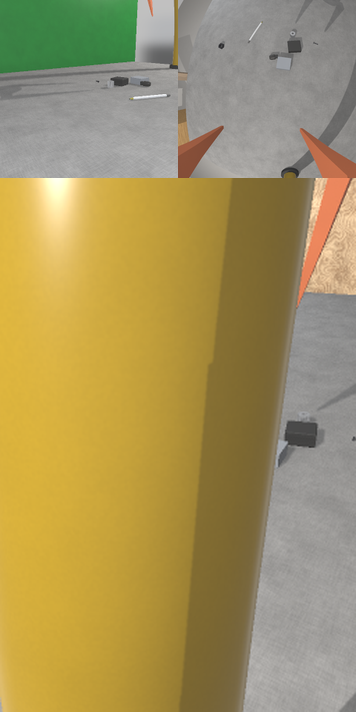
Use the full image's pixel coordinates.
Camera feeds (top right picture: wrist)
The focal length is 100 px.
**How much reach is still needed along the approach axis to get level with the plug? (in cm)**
~24.4 cm

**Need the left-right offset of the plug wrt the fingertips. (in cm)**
2.9 cm to the right

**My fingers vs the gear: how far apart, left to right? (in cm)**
10.2 cm to the right

